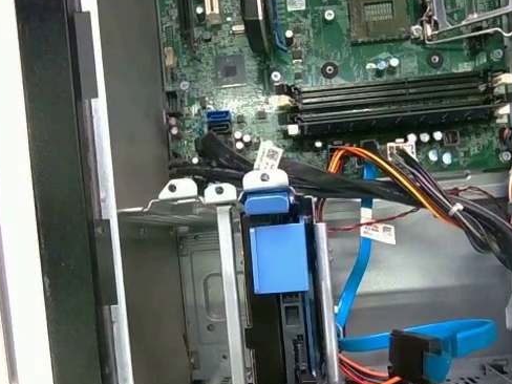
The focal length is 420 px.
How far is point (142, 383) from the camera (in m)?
0.206
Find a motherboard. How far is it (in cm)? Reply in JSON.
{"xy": [303, 71], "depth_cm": 29.9}
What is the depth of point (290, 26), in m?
0.299
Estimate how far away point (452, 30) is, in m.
0.291
